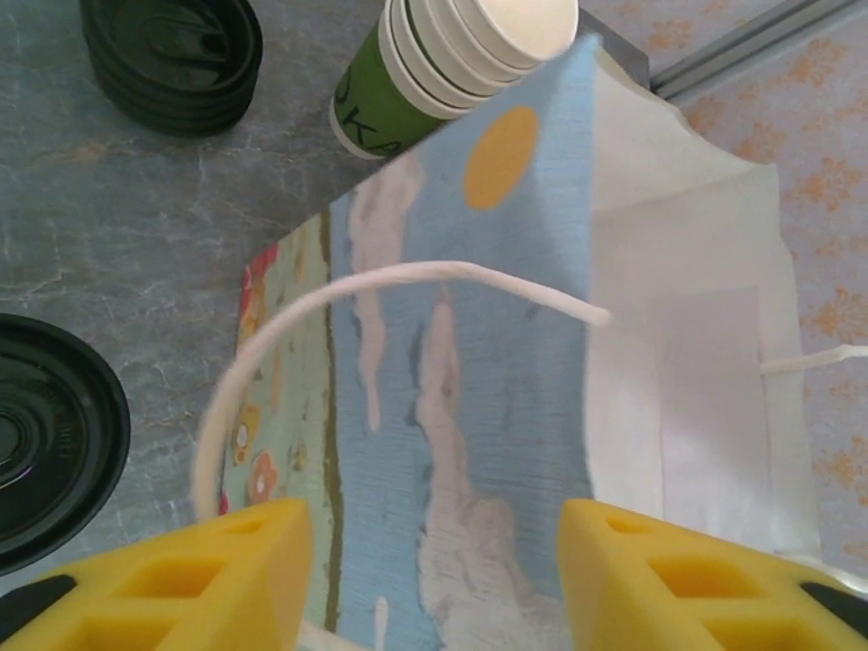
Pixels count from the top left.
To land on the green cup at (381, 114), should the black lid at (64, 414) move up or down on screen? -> Up.
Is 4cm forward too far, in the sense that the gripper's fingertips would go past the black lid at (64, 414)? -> No.
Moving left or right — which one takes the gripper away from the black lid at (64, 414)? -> Right.
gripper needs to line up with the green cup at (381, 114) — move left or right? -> Left.
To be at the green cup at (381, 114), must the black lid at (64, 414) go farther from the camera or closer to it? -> Farther.
